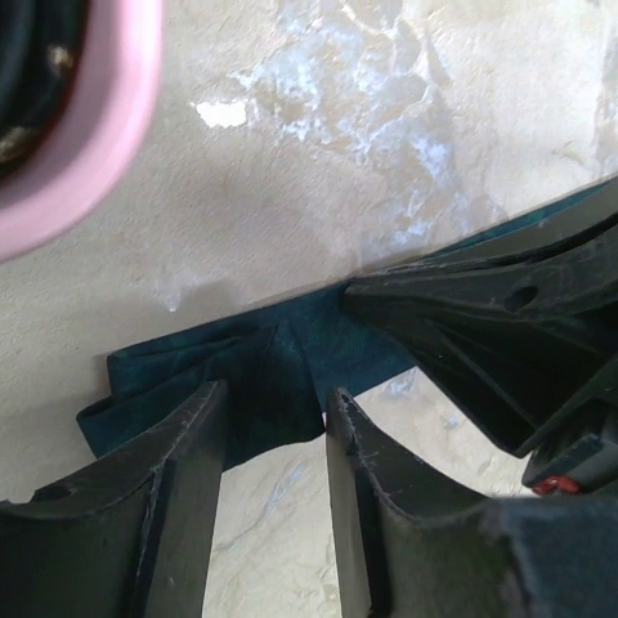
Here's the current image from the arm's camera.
| the pink tray at pixel (115, 128) lateral side | Left. |
